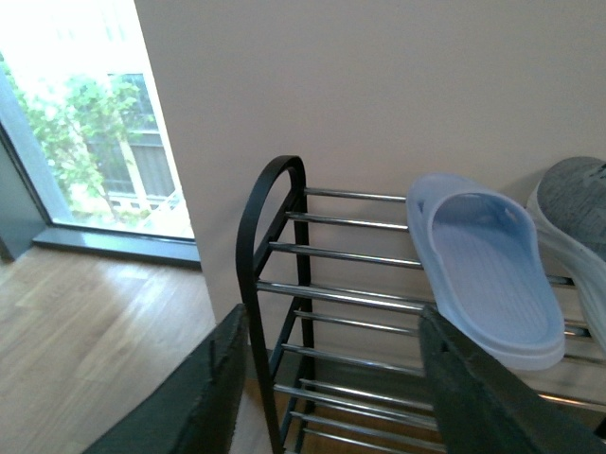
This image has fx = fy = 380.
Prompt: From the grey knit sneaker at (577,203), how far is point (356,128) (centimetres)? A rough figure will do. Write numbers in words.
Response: twenty-four centimetres

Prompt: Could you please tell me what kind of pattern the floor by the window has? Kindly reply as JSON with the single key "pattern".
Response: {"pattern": "wood grain"}

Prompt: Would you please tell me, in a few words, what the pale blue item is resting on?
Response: A metal rack

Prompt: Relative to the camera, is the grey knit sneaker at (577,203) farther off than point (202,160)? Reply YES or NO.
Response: NO

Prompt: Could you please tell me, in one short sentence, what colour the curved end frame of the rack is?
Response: The curved end frame is black.

